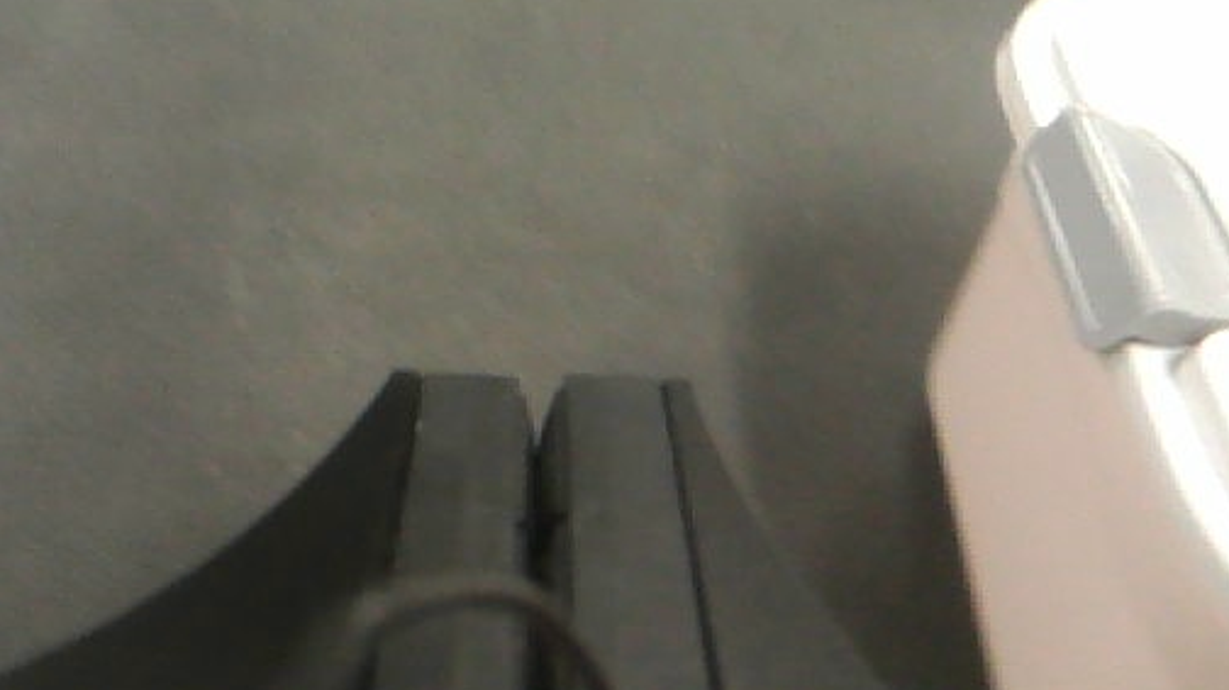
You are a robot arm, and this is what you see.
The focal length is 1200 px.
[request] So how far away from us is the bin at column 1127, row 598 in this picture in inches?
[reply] Around 10.5 in
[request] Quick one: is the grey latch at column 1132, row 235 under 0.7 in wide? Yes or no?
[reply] No
